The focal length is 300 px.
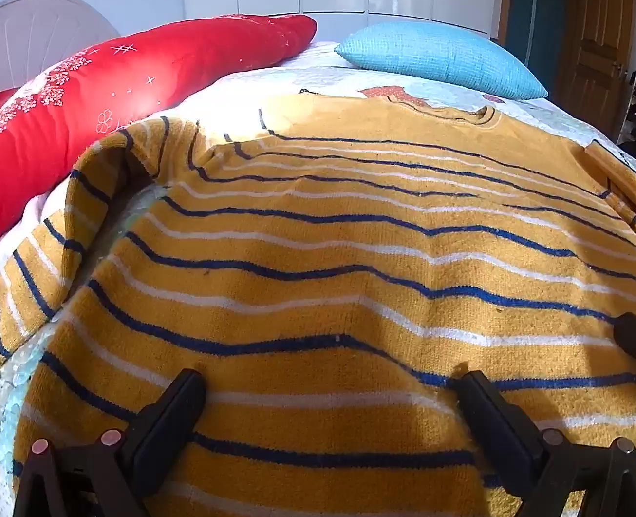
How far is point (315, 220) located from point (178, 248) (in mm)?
73

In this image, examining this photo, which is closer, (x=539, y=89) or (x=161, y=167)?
(x=161, y=167)

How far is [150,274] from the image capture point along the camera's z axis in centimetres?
13.0

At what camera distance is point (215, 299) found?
0.120 metres

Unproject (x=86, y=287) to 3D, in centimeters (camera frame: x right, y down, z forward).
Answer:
(-10.7, 1.0, 10.7)

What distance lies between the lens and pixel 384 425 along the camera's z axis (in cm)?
7.8

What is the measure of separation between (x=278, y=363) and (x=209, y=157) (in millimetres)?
186

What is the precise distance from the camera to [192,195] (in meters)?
0.184

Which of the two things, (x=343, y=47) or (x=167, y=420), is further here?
(x=343, y=47)

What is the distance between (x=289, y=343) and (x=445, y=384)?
0.059 metres

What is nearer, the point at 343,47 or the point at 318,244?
the point at 318,244

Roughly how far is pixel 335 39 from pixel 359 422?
7.176 feet

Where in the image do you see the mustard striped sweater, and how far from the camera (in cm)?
[336,260], 13.5 cm

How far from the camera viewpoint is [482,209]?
161 mm

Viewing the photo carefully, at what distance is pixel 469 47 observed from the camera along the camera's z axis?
418 millimetres

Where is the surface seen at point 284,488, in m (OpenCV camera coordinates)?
(-0.010, 0.065, 0.067)

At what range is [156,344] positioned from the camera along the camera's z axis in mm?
104

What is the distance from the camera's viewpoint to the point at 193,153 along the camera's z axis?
0.709ft
